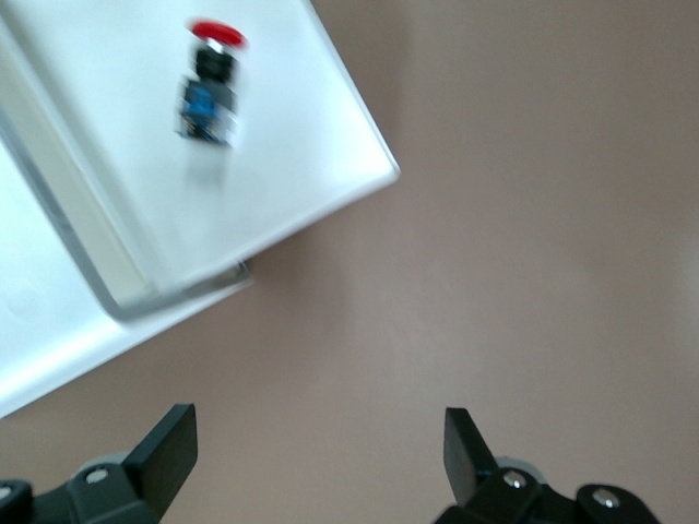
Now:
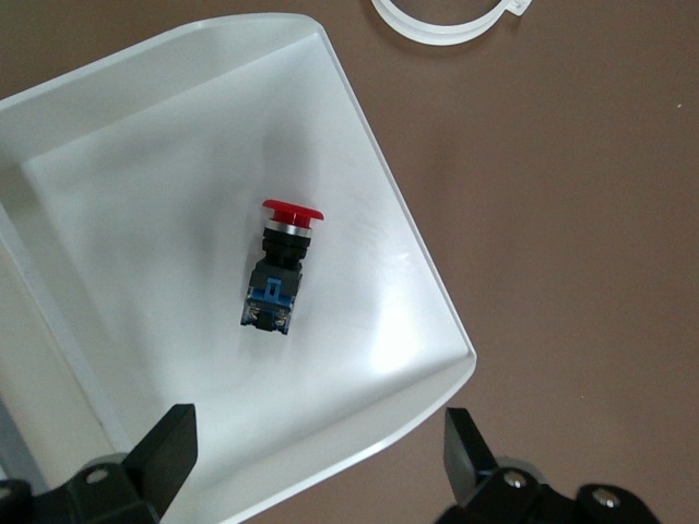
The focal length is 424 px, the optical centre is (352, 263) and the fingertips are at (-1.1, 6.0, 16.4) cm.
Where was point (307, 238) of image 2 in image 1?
[232, 57]
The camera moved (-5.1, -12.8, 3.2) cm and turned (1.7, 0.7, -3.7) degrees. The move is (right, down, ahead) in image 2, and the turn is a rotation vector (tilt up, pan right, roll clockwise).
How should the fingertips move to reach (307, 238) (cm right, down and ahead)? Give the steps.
Same point in image 1: (232, 57)
Lens distortion: small
Without the rotation = (232, 57) rotated by (-1.7, -0.7, 3.7) degrees = (241, 64)
Parallax in y = 64 − 238 = -174 px
Pixels from centre = 64 − 263 = -199 px
Depth = (focal length × move down − pixels from centre × move ahead) ÷ parallax = (424 × (-12.8) − (-199) × 3.2) ÷ (-174) = (-5427.2 − (-636.8)) ÷ (-174) = -4790.4 ÷ (-174) = 27.5 cm
Right of the camera = (x − centre x) × depth ÷ focal length = (307 − 352) × 27.5 ÷ 424 = -2.9 cm
Down from the camera = (y − centre y) × depth ÷ focal length = (238 − 263) × 27.5 ÷ 424 = -1.6 cm
From the fingertips = (right, down, depth) − fingertips = (-2.9, -1.6, 27.5) − (-1.1, 6.0, 16.4) = (-1.8, -7.6, 11.1) cm
Between the fingers? no
